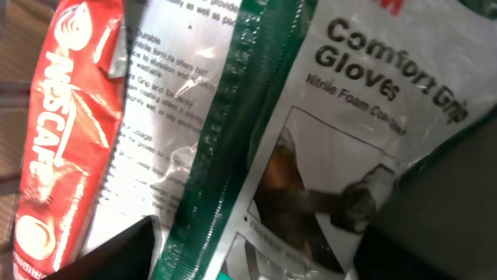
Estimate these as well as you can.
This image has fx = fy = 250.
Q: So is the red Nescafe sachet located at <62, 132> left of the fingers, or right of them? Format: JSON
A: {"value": "left"}
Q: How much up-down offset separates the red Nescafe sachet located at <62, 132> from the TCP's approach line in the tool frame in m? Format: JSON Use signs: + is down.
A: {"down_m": -0.04}
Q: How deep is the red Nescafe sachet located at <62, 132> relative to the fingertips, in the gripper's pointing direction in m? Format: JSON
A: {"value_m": 0.01}
